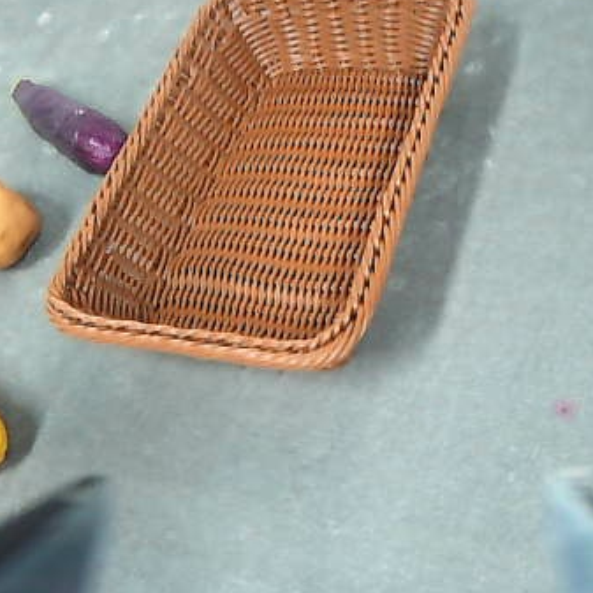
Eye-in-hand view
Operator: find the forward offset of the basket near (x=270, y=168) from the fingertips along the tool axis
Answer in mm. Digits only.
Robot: 414
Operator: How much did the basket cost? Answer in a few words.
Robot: Can't tell from the photo
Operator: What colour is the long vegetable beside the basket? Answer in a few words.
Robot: Dark purple
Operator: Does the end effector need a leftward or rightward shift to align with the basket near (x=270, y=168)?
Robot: left
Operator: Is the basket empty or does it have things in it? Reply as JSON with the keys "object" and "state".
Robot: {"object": "basket", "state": "empty"}
